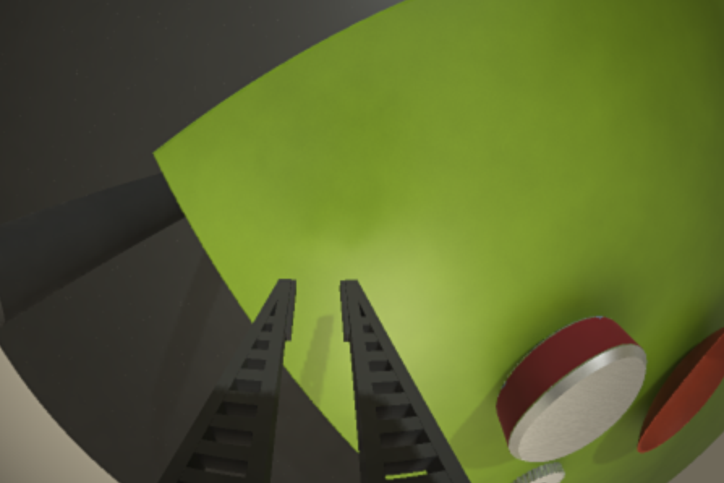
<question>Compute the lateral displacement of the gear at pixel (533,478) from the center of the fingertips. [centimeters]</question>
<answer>16.7 cm right</answer>
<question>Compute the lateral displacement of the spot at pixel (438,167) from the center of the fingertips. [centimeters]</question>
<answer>4.4 cm right</answer>
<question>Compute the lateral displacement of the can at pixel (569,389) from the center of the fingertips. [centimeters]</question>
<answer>10.5 cm right</answer>
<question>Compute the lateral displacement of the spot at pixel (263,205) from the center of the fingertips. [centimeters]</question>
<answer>2.2 cm left</answer>
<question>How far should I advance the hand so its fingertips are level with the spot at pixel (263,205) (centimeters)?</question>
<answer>2.5 cm</answer>
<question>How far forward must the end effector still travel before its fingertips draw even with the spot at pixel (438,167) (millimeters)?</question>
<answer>18 mm</answer>
